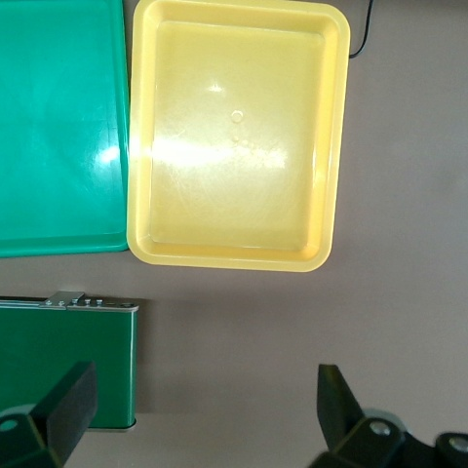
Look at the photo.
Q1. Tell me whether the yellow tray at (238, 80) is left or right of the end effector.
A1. Right.

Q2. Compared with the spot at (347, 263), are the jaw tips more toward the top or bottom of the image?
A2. Bottom.

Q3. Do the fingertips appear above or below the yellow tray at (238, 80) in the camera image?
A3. Below.

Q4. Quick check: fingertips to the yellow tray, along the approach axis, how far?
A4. 35.3 cm.

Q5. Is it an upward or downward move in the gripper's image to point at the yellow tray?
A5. Up.

